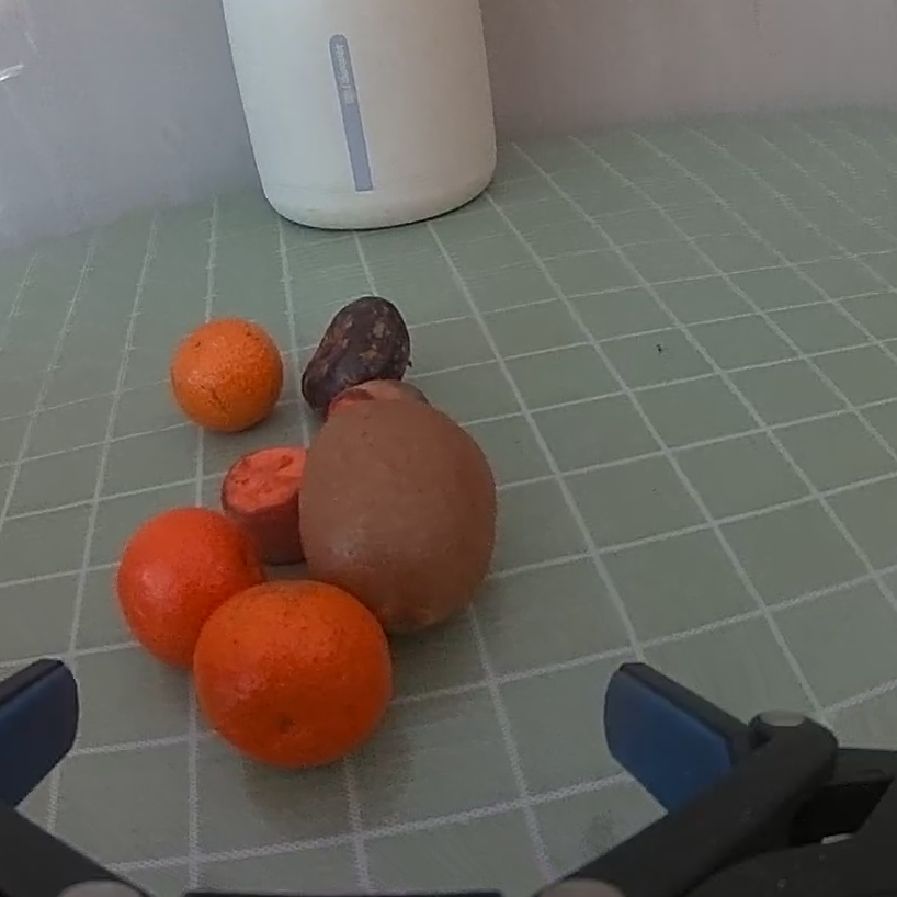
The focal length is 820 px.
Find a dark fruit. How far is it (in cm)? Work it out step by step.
Pixel: (358, 349)
Edges: (301, 379), (406, 325)
Apparent size = sqrt((406 - 301)**2 + (379 - 325)**2) = 118 px
Physical size ~ 4.0 cm
Distance = focal length * physical size / apparent size = 820 * 4.0 / 118 = 27.8 cm
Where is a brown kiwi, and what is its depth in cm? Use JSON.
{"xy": [397, 513], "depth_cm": 18.5}
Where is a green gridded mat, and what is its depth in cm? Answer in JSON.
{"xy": [803, 444], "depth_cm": 23.1}
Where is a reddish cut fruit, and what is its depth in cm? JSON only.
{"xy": [267, 489], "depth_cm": 22.4}
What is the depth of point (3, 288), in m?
0.43
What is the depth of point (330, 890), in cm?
15.6
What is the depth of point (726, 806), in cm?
6.8
